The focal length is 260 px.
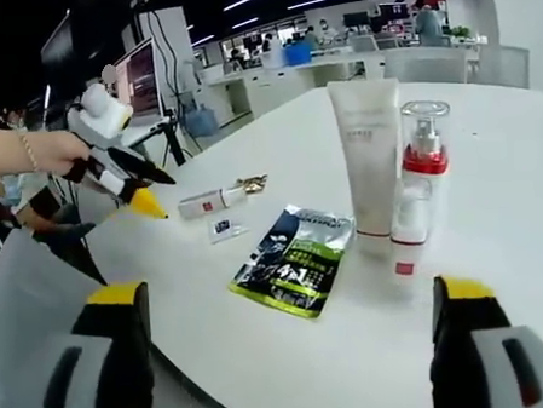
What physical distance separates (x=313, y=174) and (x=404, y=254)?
0.296m

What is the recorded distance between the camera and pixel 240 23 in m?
4.762

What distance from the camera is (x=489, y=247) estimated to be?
207mm

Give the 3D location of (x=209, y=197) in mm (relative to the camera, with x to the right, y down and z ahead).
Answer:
(-106, -9, 430)

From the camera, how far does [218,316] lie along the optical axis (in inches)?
10.06

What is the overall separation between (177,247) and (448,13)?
6.058m

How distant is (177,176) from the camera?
0.634 meters

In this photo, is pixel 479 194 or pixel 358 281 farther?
pixel 479 194

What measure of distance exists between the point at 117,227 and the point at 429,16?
168.86 inches

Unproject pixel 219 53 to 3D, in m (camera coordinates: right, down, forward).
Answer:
(-1.279, -3.430, 5.085)

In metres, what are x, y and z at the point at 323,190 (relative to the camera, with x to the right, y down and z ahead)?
(0.084, -0.021, 0.405)

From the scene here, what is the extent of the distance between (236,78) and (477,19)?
16.366 feet

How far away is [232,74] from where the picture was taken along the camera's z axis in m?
3.443

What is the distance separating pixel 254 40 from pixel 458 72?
528.3 centimetres

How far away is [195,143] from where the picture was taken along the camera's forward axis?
3494 mm

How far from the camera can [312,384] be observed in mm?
171

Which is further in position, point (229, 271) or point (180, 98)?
point (180, 98)

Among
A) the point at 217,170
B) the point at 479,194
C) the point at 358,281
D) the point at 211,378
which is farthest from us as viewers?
the point at 217,170

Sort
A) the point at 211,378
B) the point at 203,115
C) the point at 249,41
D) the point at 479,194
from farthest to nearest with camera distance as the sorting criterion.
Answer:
the point at 249,41 → the point at 203,115 → the point at 479,194 → the point at 211,378

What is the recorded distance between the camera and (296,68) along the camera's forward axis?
2.455 metres

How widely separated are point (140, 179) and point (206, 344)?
25.4cm

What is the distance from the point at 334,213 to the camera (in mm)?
349

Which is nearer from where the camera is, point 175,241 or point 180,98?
point 175,241
